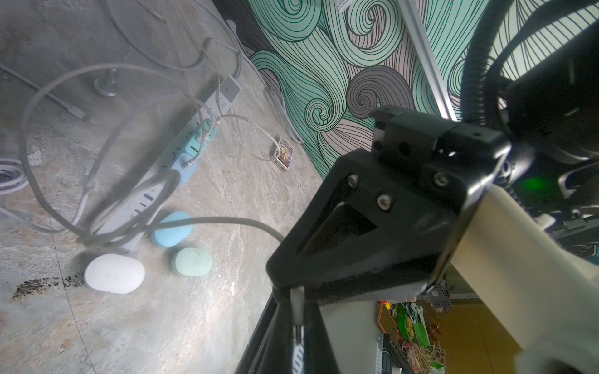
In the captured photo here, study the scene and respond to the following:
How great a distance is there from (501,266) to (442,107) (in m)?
0.628

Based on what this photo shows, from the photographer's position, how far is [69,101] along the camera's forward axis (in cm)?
29.2

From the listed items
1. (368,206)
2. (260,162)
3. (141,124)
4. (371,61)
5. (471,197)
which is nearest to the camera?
(471,197)

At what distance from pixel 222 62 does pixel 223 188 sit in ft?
1.101

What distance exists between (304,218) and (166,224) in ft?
0.945

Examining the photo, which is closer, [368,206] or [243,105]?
[368,206]

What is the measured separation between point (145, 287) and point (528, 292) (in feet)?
1.249

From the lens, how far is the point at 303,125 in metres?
0.774

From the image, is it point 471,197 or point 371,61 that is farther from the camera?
point 371,61

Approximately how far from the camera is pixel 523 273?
0.086 metres

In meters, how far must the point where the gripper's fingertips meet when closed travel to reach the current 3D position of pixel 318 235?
0.035

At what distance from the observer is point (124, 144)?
0.328 metres

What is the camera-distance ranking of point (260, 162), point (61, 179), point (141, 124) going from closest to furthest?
point (61, 179) → point (141, 124) → point (260, 162)

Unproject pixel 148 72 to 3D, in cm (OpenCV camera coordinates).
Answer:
(-27.6, -20.8, 39.3)

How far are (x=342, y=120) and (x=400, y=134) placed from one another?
0.649 metres

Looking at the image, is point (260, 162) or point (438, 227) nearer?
point (438, 227)

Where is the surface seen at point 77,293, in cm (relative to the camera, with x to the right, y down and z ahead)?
(-25.6, 11.2, 24.5)

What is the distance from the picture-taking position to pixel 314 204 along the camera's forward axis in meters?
0.114

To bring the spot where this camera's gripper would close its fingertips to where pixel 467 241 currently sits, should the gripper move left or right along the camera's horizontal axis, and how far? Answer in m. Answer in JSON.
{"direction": "right", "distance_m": 0.086}

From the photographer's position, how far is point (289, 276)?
3.69 inches

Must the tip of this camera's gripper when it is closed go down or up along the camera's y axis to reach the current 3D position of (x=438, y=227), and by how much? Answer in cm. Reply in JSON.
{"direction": "up", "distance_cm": 3.6}

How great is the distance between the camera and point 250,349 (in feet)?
1.249

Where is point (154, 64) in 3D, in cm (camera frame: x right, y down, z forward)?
(-27.3, -22.8, 40.6)

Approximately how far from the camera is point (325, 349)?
0.222 feet

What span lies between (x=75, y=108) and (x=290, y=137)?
1.633ft

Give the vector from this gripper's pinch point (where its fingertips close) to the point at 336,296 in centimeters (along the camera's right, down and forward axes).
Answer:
(2.0, -0.2, 0.7)

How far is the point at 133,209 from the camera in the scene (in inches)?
11.23
